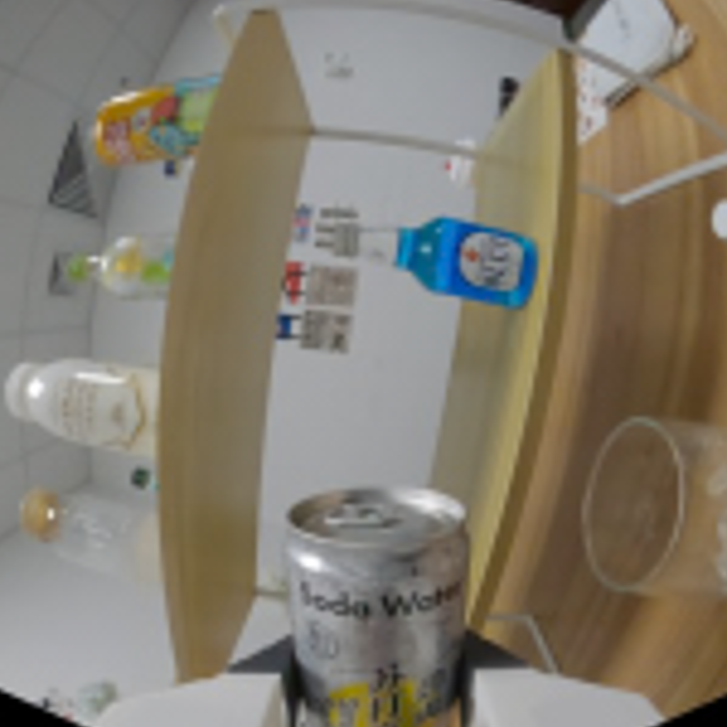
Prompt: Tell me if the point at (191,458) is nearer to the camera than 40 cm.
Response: yes

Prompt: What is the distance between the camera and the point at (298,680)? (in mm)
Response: ~91 mm

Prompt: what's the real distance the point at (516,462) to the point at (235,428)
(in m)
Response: ~0.185 m

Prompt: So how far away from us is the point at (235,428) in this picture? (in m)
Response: ~0.278 m

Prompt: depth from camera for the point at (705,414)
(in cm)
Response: ~21.8 cm

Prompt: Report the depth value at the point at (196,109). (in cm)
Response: ~18.6 cm

